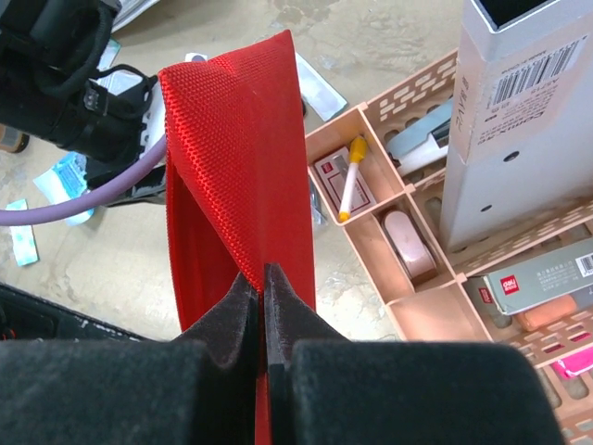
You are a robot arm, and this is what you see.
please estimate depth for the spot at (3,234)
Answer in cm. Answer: 52.5 centimetres.
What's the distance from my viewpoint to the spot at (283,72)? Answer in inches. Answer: 5.8 inches.
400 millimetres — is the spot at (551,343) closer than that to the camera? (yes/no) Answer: Yes.
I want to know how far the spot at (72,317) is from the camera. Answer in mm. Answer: 489 millimetres.
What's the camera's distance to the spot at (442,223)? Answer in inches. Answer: 13.5 inches.
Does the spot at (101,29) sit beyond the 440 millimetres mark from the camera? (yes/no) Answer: No.
